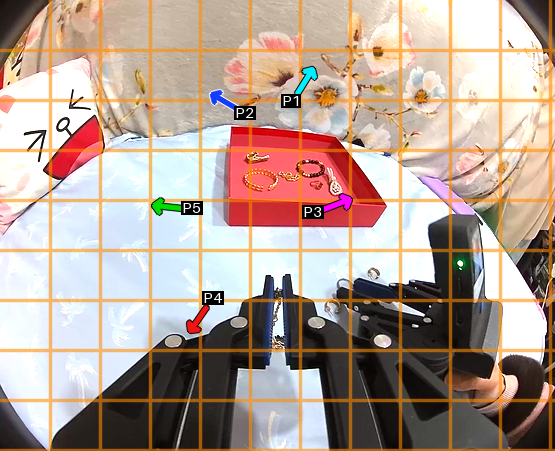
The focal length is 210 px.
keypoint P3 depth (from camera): 15.0 inches
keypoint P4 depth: 6.5 inches
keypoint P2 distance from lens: 17.2 inches
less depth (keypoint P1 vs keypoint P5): Keypoint P5
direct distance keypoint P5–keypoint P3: 13.2 inches
